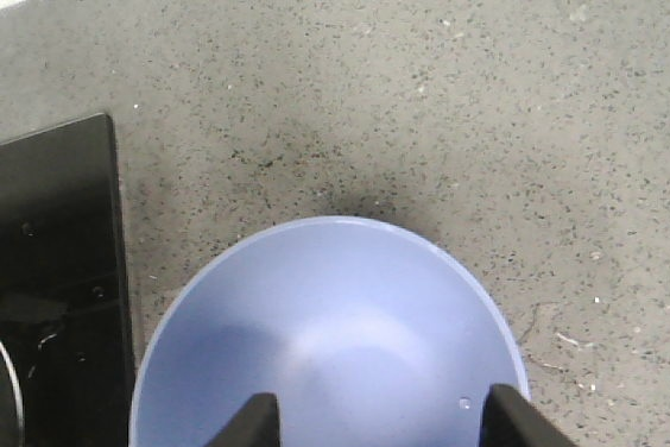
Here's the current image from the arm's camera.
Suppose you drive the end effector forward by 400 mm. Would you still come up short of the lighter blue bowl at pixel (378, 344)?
no
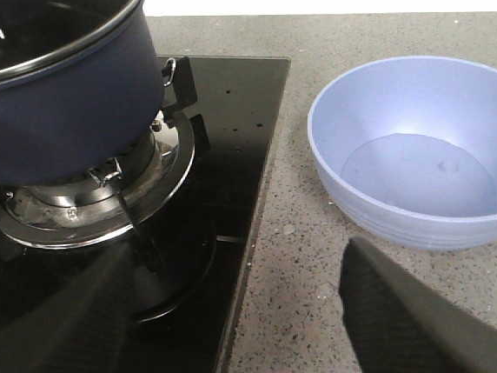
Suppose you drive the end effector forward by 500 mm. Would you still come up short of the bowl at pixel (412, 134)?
no
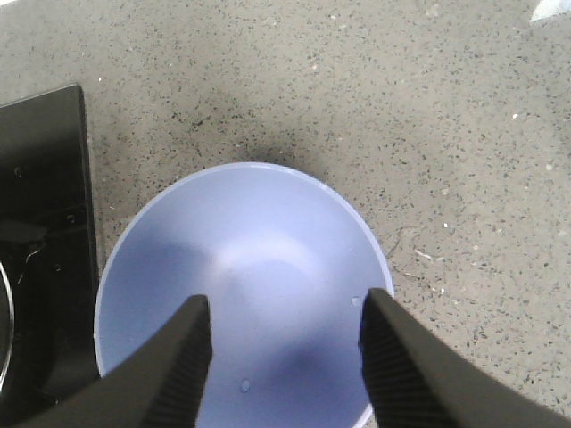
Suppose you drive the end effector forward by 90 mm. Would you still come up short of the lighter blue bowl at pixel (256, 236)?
yes
